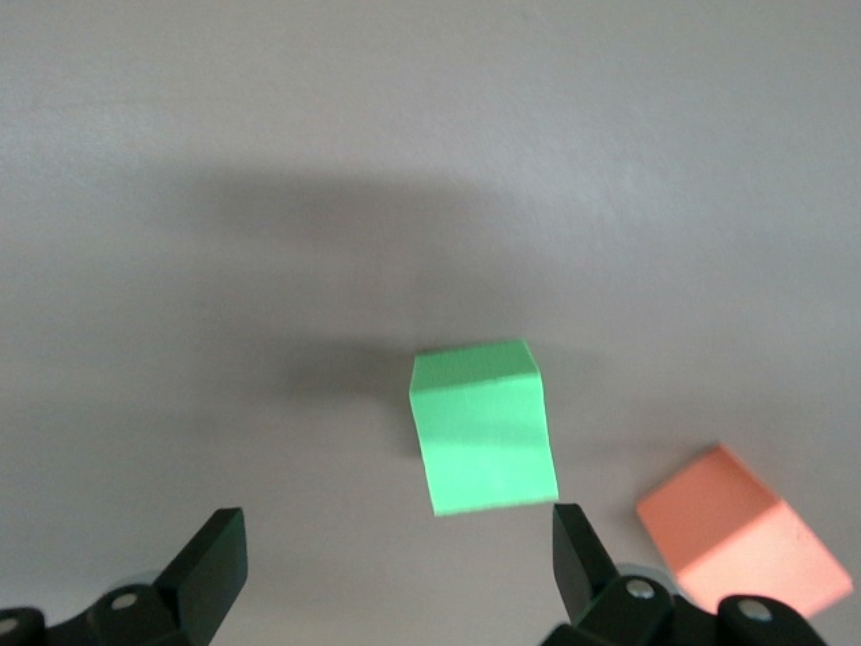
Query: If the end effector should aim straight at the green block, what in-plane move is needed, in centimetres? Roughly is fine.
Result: Move 3 centimeters right and 0 centimeters up.
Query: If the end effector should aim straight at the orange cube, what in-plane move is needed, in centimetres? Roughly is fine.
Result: Move 16 centimeters right and 5 centimeters down.
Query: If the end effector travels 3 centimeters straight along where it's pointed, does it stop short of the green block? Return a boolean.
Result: true
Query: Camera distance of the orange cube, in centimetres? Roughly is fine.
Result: I'd estimate 24 centimeters.
